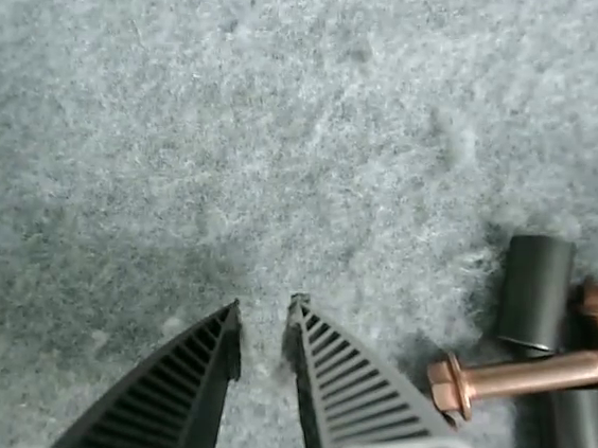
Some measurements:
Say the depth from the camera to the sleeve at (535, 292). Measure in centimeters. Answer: The camera sees the sleeve at (535, 292) at a depth of 13.8 cm.
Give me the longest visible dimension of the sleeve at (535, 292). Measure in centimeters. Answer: Tip to tip, the sleeve at (535, 292) measures about 3.3 cm.
